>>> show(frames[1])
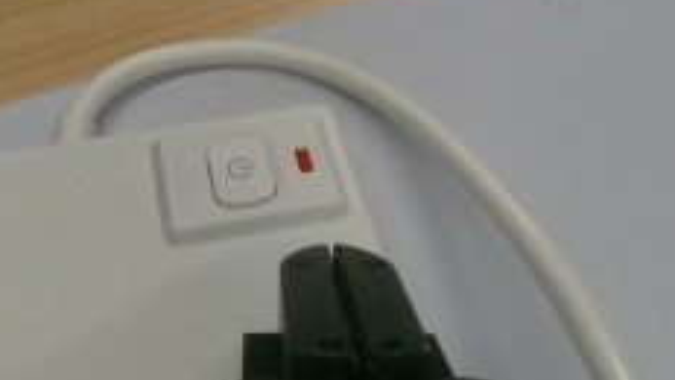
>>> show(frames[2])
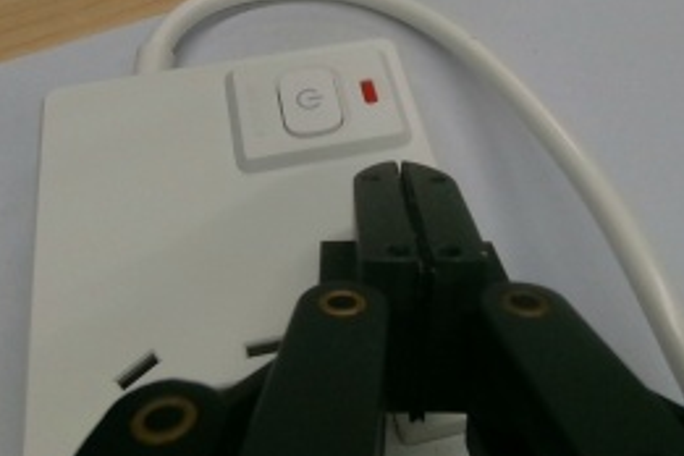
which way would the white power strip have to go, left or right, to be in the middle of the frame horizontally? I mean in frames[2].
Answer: Right
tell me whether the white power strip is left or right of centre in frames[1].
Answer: Left
